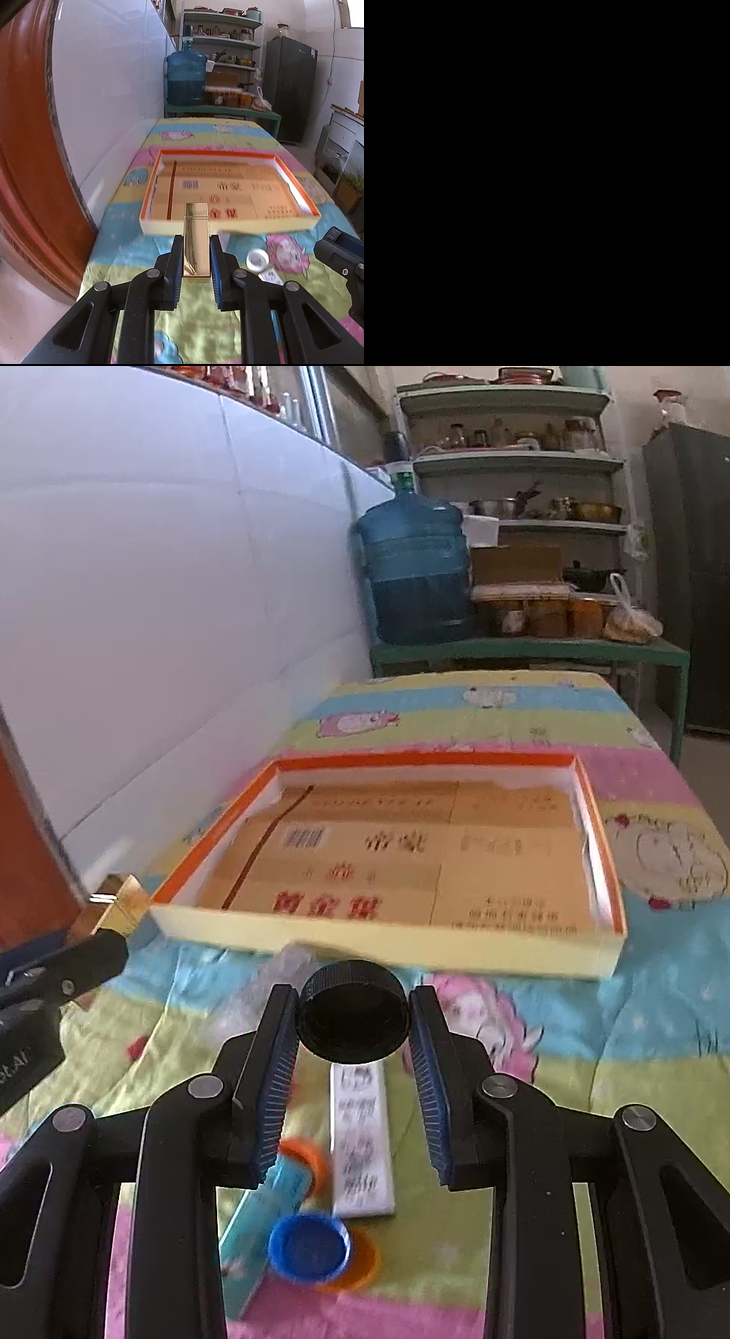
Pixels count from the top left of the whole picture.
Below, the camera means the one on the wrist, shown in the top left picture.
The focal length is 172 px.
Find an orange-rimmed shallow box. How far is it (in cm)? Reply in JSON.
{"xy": [227, 225], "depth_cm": 23.7}
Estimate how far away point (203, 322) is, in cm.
15.3
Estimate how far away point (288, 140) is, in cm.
205.0
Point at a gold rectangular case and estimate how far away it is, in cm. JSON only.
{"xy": [195, 241], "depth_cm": 11.4}
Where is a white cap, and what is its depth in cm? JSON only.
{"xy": [257, 260], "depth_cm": 21.0}
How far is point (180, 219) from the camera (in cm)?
27.4
